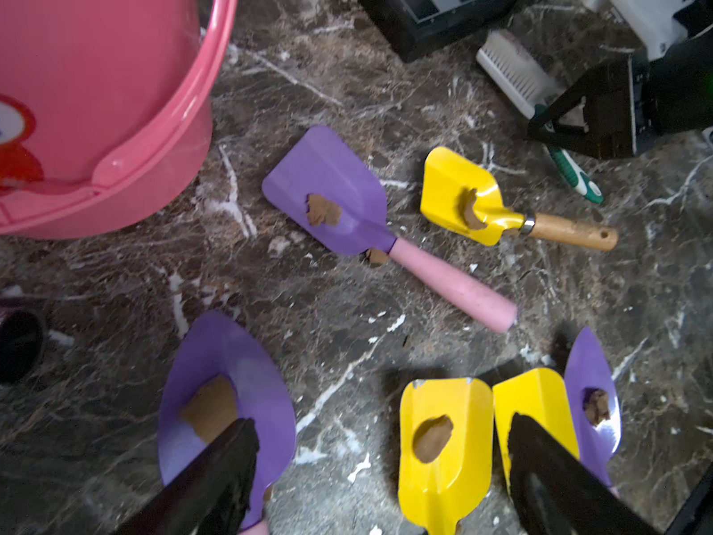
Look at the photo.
How far does the arm still need to advance before the fingertips are even with the salmon-pink plastic bucket located at [87, 80] (cm)? -> 5.4 centimetres
Where do I need to move, side to side and up and down, to be pointing at the purple hand trowel located at [321, 168] (cm)? -> 4.2 centimetres left, 4.3 centimetres up
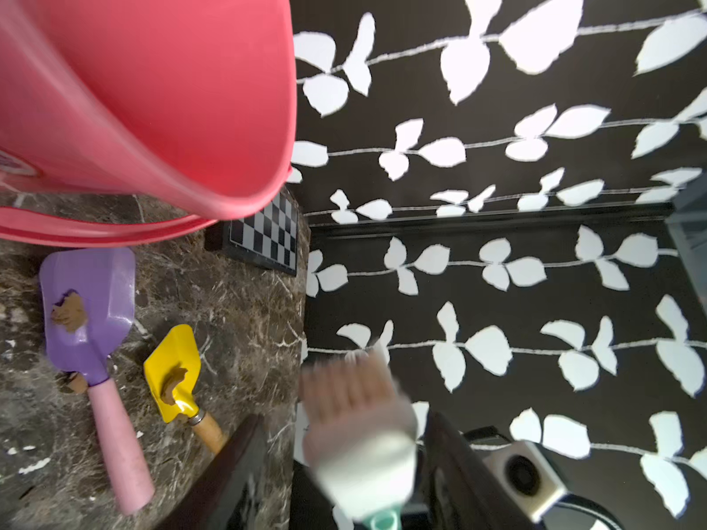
How far does the arm still need to advance before the fingertips are even with the salmon-pink plastic bucket located at [81, 96] (cm)? -> 1.3 centimetres
Where do I need to move, side to side and up and down, to be pointing at the salmon-pink plastic bucket located at [81, 96] (cm)? -> 5.8 centimetres left, 8.8 centimetres up
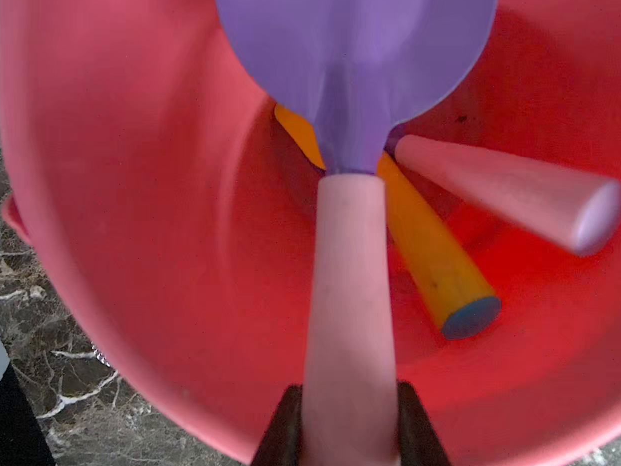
How far does the arm still need to advance before the fingertips are even with the yellow hand trowel located at [461, 301] (cm)? -> 2.9 centimetres
Where do I need to move, side to side and up and down, to be pointing at the yellow hand trowel located at [461, 301] (cm)? -> 4.2 centimetres right, 0.7 centimetres up
